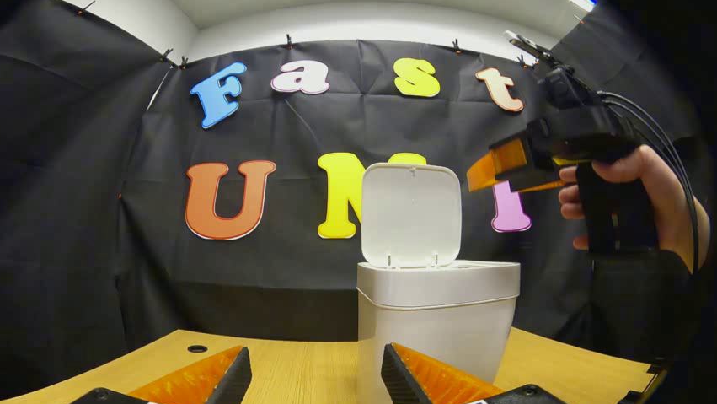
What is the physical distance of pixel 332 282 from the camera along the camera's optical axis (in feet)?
2.455

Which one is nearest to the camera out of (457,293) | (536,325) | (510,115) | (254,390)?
(457,293)

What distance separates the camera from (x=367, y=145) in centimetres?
87.5

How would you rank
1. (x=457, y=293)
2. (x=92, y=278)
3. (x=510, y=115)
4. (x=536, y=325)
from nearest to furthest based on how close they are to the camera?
1. (x=457, y=293)
2. (x=92, y=278)
3. (x=536, y=325)
4. (x=510, y=115)

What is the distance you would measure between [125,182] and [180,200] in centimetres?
22.7

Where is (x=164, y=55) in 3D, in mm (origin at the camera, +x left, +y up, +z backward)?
(785, 782, -778)

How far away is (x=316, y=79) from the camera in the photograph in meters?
0.929

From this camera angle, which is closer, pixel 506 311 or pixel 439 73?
pixel 506 311

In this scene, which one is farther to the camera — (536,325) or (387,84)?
(387,84)

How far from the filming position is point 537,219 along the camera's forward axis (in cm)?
79.4

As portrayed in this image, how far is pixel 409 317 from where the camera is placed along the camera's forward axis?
0.248m

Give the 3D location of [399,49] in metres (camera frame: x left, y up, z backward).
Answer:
(-0.206, 0.764, -1.001)

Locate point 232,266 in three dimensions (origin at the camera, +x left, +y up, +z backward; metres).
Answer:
(0.373, -0.210, -0.713)

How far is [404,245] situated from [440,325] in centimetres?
22.2

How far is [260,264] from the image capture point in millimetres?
730

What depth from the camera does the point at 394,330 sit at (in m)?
0.250

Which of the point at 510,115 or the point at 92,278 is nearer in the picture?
the point at 92,278

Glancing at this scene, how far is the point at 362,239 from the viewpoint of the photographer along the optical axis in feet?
1.482

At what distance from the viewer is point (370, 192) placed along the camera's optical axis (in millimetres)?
462

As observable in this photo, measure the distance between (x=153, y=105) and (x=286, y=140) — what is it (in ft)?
1.932

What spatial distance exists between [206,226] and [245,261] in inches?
7.25

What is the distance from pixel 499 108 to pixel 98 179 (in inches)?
56.45

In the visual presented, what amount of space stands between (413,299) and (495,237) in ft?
2.280
